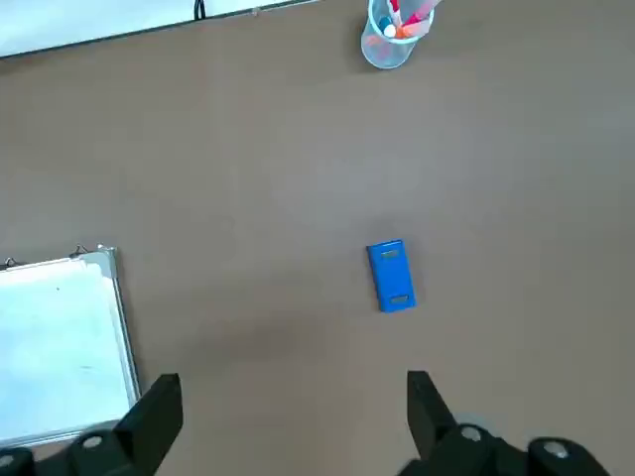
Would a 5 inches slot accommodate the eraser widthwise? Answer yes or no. Yes.
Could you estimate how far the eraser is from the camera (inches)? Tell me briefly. Around 23.6 inches.
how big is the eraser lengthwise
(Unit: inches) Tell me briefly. 4.4 inches.
